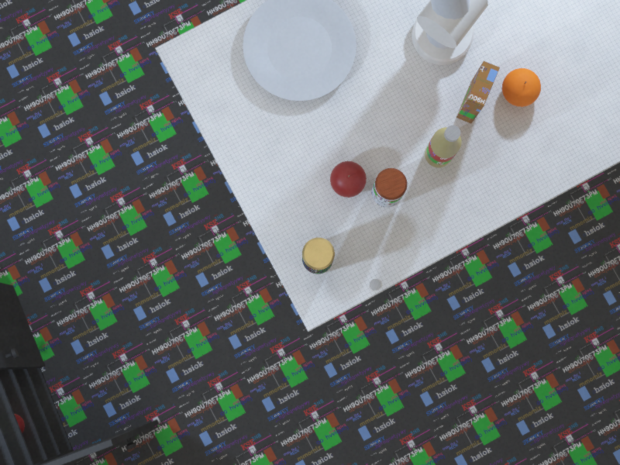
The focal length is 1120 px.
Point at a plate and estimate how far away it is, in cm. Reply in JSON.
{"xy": [299, 47], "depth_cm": 243.5}
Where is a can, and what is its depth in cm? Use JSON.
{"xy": [318, 255], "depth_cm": 226.7}
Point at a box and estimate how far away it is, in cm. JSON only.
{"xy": [477, 92], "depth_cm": 225.5}
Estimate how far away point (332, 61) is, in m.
2.429
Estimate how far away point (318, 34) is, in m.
2.439
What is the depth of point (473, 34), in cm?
241.2
